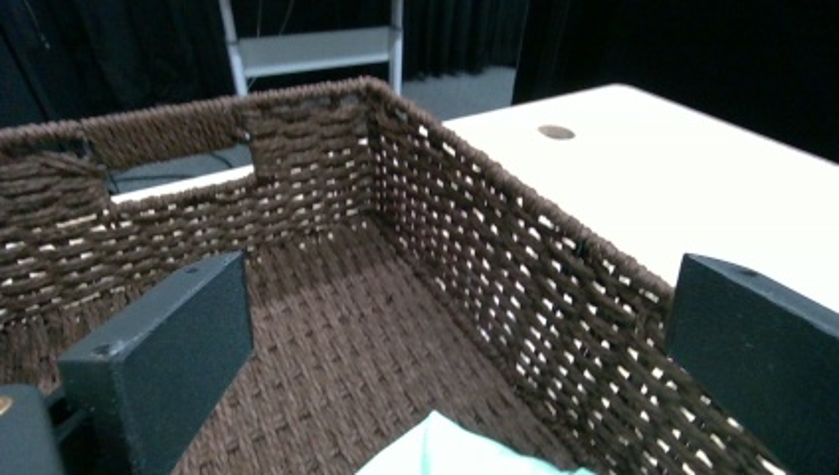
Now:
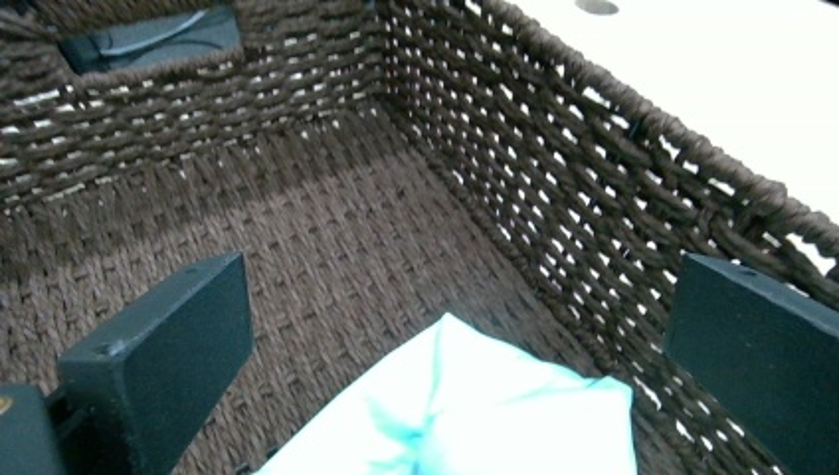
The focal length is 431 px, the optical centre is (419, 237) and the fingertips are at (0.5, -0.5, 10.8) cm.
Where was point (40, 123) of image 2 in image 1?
[74, 241]
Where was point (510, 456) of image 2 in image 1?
out of view
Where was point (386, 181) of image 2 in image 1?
[376, 288]
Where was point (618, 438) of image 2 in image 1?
out of view
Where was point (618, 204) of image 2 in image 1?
[575, 309]
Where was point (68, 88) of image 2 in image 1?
[104, 212]
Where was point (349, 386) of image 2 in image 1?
out of view
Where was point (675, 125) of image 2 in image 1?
[609, 247]
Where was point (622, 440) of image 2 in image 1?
out of view
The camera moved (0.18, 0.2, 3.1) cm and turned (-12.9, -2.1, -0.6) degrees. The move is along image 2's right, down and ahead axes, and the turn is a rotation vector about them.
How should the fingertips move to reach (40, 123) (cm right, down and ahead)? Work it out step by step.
Match in image 1: (74, 241)
Lens distortion: small
Corrected for the turn = (74, 241) rotated by (12.9, 2.1, 0.6) degrees = (92, 140)
Parallax in x = 92 − 40 = 52 px
Pixels from centre = 92 − 419 = -327 px
Depth = (focal length × move right − pixels from centre × move ahead) ÷ parallax = (431 × 0.18 − (-327) × 3.1) ÷ 52 = (77.58 − (-1013.7)) ÷ 52 = 1091.28 ÷ 52 = 21.0 cm
Right of the camera ≈ -18.7 cm
Down from the camera ≈ -5.6 cm
Offset = (right, down, depth) − fingertips = (-18.7, -5.6, 21.0) − (0.5, -0.5, 10.8) = (-19.2, -5.1, 10.2) cm
Would closing now pinch that exact spot? no
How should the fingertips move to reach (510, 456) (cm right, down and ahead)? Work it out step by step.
Match in image 1: out of view, so can't triangulate
Depth by eye ≈ 15.7 cm
Right of the camera = (x − centre x) × depth ÷ focal length = (510 − 419) × 15.7 ÷ 431 = 3.3 cm
Down from the camera = (y − centre y) × depth ÷ focal length = (456 − 237) × 15.7 ÷ 431 = 8.0 cm
Offset = (right, down, depth) − fingertips = (3.3, 8.0, 15.7) − (0.5, -0.5, 10.8) = (2.8, 8.5, 4.9) cm
Would closing now pinch that exact spot? no
